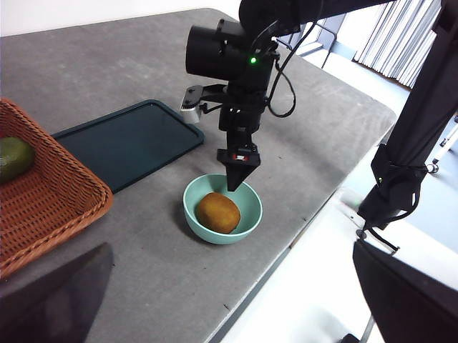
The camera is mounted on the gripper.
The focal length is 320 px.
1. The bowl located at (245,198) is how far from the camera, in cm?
About 52.6 centimeters.
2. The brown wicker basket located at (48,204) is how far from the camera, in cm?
About 45.9 centimeters.
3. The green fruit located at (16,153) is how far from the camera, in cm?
About 45.0 centimeters.
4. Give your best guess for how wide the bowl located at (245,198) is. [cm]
About 11.8 centimeters.
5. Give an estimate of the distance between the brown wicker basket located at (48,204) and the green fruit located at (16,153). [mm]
About 81 millimeters.
